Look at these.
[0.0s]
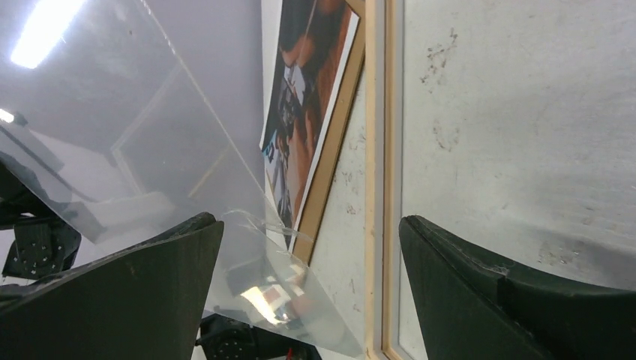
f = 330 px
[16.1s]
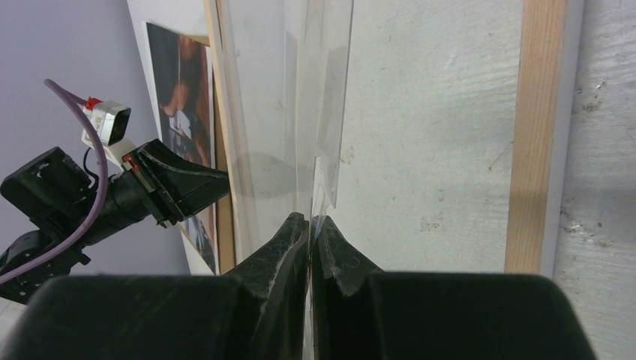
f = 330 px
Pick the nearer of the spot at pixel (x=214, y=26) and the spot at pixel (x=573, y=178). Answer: The spot at pixel (x=573, y=178)
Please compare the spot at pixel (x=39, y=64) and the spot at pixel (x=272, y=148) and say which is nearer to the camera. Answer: The spot at pixel (x=272, y=148)
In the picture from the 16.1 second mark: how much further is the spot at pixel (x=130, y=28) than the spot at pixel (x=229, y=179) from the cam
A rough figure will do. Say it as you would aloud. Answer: Thirty-one centimetres
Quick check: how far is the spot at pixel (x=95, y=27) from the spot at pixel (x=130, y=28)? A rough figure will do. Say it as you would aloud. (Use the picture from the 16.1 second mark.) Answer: Seven centimetres
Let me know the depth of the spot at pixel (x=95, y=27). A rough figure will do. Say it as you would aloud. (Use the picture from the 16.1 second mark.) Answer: Sixty-seven centimetres
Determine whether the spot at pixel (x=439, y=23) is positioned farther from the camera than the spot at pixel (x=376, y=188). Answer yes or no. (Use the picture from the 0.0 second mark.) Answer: No
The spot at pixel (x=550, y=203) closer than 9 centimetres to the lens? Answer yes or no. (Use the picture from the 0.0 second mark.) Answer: No
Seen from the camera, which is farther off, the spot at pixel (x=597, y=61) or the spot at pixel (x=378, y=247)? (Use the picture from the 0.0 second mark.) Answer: The spot at pixel (x=378, y=247)
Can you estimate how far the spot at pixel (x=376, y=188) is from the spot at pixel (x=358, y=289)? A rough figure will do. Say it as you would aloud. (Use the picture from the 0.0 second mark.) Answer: Thirteen centimetres
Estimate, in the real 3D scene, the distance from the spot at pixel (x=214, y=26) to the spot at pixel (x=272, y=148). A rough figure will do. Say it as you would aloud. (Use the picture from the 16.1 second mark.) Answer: Fifteen centimetres
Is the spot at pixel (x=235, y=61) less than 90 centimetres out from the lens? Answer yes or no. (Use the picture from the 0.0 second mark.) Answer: Yes
